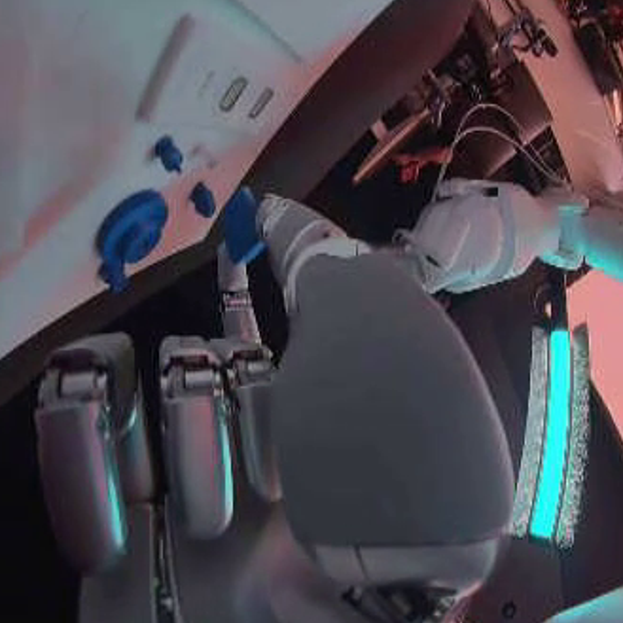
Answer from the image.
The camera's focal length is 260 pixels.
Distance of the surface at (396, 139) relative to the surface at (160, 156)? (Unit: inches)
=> Roughly 62.1 in.
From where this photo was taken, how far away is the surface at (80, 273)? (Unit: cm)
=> Somewhere near 14.8 cm.
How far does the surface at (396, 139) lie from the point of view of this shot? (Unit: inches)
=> Looks like 54.2 in.
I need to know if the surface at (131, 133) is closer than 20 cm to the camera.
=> Yes.
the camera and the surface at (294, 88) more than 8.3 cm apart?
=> Yes.
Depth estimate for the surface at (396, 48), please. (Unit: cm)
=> Estimated at 25.8 cm.
